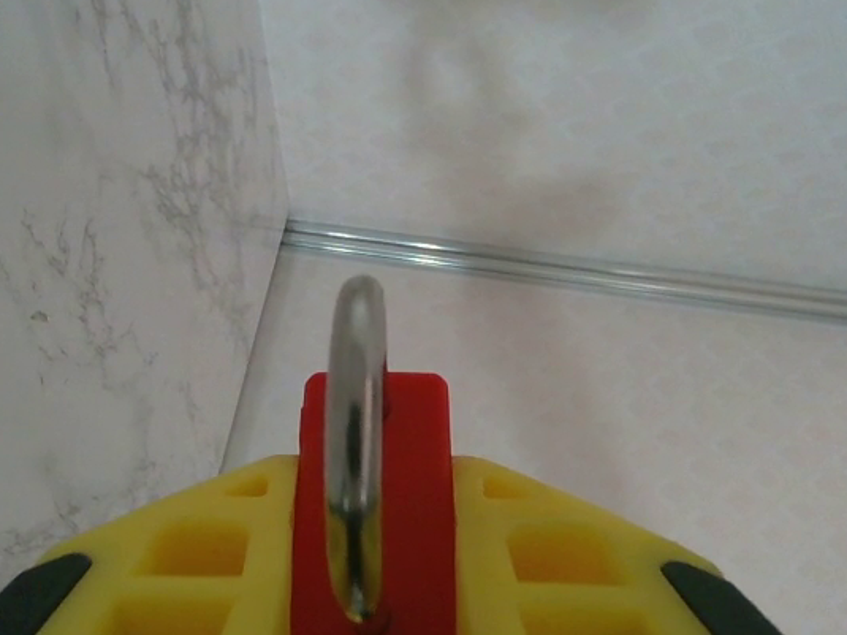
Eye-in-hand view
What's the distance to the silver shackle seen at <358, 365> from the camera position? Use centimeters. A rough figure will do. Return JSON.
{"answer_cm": 7}
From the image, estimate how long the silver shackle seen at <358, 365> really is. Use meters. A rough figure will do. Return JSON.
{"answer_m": 0.04}
